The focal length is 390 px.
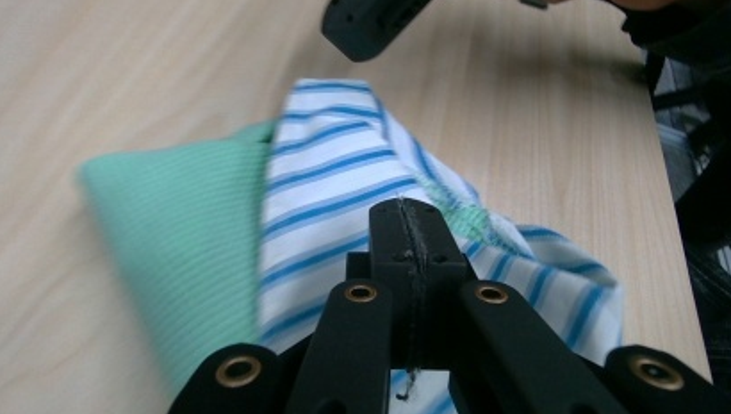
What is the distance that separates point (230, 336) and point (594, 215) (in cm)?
18.0

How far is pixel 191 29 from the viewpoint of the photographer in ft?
0.667

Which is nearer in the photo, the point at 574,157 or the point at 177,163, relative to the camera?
the point at 177,163

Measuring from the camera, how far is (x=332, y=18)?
0.148 meters

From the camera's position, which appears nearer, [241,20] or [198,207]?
[198,207]

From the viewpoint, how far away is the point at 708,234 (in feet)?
1.194

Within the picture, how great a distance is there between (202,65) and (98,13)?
61 millimetres

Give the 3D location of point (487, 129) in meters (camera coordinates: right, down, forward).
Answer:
(0.066, -0.042, 0.208)

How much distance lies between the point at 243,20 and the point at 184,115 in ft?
0.241

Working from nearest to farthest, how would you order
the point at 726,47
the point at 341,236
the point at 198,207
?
the point at 341,236
the point at 198,207
the point at 726,47

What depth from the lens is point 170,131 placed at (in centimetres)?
17.1

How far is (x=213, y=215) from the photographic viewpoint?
13.5 centimetres

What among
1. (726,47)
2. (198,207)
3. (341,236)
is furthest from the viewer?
(726,47)

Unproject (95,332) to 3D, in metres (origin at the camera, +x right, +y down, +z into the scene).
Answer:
(-0.090, 0.042, 0.128)

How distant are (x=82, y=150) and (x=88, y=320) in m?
0.072

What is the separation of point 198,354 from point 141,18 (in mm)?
183

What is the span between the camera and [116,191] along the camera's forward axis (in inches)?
5.22

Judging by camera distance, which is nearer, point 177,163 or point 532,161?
point 177,163

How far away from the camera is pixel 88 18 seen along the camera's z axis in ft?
0.635

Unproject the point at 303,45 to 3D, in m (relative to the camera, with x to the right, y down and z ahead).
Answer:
(-0.034, -0.089, 0.213)

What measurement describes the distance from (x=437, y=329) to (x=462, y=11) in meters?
0.241

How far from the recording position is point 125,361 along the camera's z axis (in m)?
0.126

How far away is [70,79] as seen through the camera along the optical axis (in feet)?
0.572
